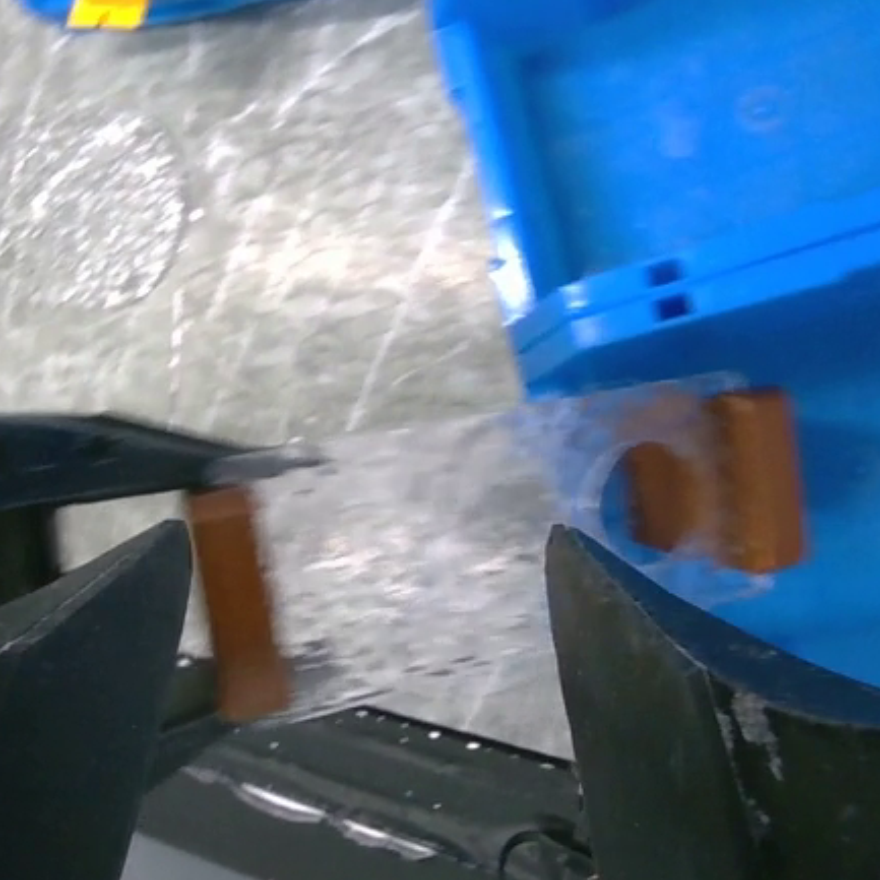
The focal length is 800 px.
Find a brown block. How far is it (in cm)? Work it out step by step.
Location: (220, 517)
Endpoints: (220, 489), (259, 718)
Size in pixels = sqrt((259 - 220)^2 + (718 - 489)^2) = 232 px
Real size: about 6.0 cm
Distance = focal length * real size / size in pixels = 800 * 6.0 / 232 = 20.7 cm
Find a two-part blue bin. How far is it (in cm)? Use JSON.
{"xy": [752, 163], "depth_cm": 33.0}
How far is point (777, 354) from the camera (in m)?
0.33
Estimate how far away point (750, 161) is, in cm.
33.0
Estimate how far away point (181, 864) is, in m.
0.48
